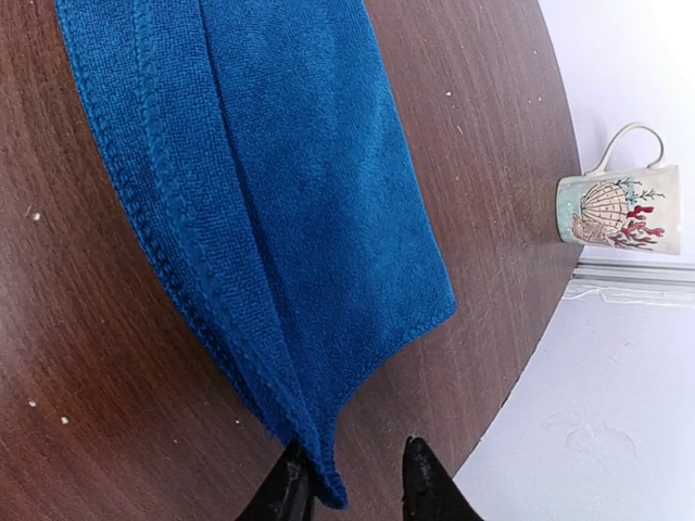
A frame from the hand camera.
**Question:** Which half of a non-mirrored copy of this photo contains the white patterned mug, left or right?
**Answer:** Right

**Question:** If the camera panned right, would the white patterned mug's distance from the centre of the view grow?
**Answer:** No

